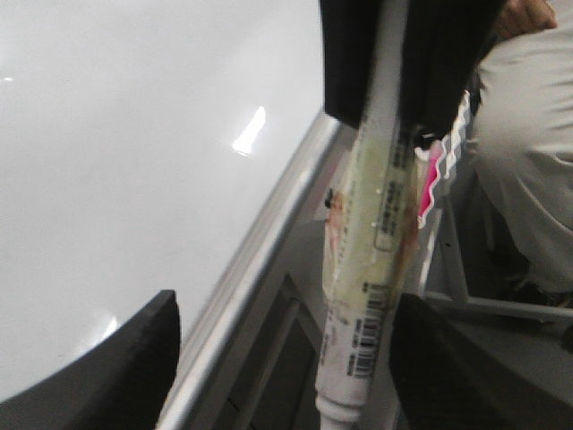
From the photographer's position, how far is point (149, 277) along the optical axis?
0.728 feet

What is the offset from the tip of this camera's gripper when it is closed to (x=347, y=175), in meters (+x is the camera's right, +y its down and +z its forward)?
(0.017, -0.039, 0.001)

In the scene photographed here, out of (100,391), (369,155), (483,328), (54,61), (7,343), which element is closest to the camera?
(100,391)

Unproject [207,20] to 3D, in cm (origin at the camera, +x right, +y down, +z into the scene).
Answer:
(-5.7, -12.6, 31.6)

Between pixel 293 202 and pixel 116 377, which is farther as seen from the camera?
pixel 293 202

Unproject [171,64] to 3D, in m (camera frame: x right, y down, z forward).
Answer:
(-0.074, -0.085, 0.285)

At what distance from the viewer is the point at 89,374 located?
0.073 meters

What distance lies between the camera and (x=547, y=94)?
747 millimetres

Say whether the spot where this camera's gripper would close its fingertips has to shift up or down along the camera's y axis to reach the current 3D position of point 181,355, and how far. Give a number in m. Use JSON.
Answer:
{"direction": "down", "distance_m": 0.043}

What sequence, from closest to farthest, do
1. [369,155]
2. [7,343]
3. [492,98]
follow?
[369,155], [7,343], [492,98]

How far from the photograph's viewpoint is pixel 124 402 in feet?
0.257

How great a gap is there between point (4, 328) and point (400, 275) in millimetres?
166

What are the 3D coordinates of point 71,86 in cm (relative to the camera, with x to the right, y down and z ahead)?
(-11.9, -6.1, 24.6)

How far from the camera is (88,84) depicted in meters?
0.251

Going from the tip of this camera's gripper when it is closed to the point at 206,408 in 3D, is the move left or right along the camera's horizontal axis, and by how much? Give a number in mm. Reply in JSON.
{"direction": "left", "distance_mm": 37}

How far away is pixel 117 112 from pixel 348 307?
193mm

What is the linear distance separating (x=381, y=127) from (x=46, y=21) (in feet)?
0.766

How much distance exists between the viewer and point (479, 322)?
1.060 meters

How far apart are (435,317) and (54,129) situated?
212 millimetres

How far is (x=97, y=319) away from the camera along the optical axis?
20.3 cm

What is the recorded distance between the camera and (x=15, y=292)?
19.2cm

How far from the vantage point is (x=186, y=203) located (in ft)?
0.814

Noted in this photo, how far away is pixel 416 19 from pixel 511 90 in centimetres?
79.1

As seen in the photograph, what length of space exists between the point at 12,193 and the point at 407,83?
18.9cm

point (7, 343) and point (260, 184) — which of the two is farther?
point (260, 184)

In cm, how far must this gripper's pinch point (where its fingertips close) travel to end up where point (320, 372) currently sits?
1.9
